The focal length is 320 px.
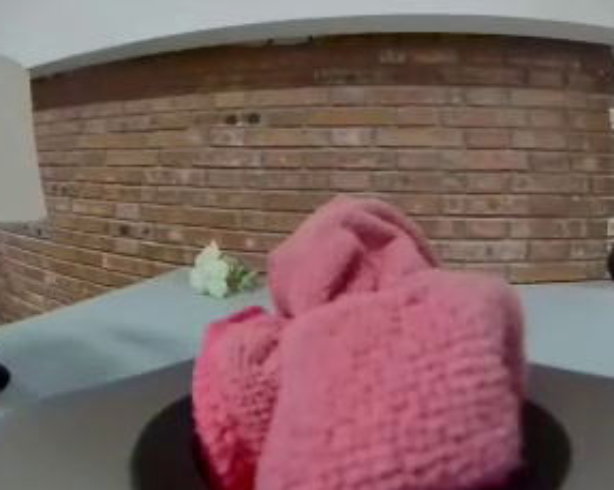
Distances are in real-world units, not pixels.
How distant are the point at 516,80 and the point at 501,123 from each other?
130 millimetres

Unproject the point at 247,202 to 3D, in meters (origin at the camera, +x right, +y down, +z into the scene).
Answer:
(-0.165, -0.115, 0.877)

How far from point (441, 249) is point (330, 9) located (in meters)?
0.66

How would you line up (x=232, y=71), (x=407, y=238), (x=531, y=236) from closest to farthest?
(x=407, y=238)
(x=531, y=236)
(x=232, y=71)

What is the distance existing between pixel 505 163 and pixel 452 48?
0.34m

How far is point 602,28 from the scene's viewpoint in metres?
0.48

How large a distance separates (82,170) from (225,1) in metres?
0.77

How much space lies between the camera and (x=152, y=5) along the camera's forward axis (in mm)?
735

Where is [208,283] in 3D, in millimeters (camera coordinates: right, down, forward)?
(-208, 85, 685)

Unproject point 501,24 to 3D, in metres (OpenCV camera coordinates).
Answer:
(0.469, -0.512, 0.574)

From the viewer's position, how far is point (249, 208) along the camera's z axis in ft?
2.88

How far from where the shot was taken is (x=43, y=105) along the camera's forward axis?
103.5 centimetres

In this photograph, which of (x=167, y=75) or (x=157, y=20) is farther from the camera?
(x=167, y=75)

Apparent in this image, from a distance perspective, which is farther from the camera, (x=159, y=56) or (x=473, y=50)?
(x=159, y=56)

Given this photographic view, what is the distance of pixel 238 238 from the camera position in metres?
0.90

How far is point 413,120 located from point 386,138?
0.09 metres

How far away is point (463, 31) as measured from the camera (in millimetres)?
636

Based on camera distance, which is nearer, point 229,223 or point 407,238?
point 407,238

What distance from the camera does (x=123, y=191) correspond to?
972 mm

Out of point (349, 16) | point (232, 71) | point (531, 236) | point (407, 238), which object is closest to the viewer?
point (407, 238)

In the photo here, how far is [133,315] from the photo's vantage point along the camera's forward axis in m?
0.55

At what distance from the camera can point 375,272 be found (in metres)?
0.09

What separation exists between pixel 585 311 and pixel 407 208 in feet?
1.52
